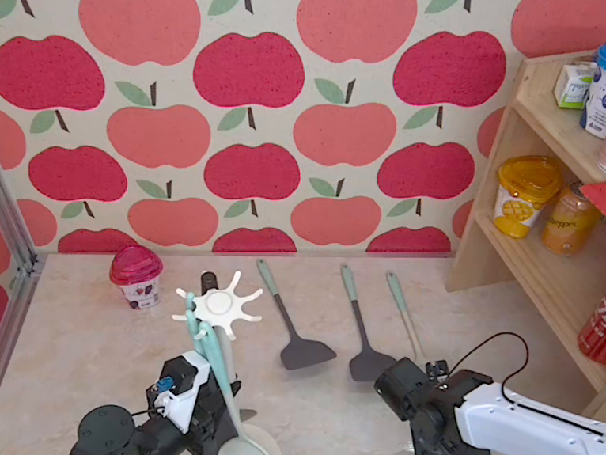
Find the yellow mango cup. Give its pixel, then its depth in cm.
(527, 182), 90.9 cm
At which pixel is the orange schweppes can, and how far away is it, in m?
(569, 223), 0.884 m
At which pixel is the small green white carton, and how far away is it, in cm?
(575, 79), 79.5 cm
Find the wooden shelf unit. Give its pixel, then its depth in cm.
(530, 233), 96.3 cm
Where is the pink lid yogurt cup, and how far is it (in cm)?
(134, 270), 107.2 cm
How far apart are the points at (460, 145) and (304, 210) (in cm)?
32.2
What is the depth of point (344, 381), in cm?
104.7
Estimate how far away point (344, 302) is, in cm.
115.4
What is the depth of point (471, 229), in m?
1.04
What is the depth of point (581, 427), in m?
0.54
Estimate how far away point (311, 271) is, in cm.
121.5
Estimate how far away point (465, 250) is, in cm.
108.2
